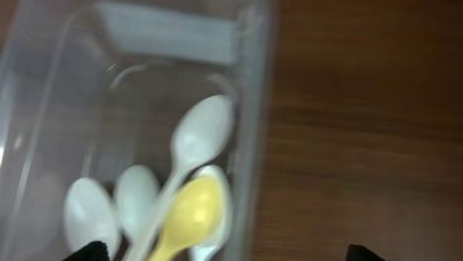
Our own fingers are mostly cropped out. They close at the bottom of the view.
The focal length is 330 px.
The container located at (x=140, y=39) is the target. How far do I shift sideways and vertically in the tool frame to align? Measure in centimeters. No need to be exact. Shift 6 centimeters left and 4 centimeters up.
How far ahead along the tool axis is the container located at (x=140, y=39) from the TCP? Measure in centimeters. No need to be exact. 17 centimeters.
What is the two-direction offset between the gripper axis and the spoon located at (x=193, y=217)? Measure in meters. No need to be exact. Shift 0.02 meters left and 0.07 meters down.
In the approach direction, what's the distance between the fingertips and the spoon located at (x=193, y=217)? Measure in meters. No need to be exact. Looks like 0.11 meters.
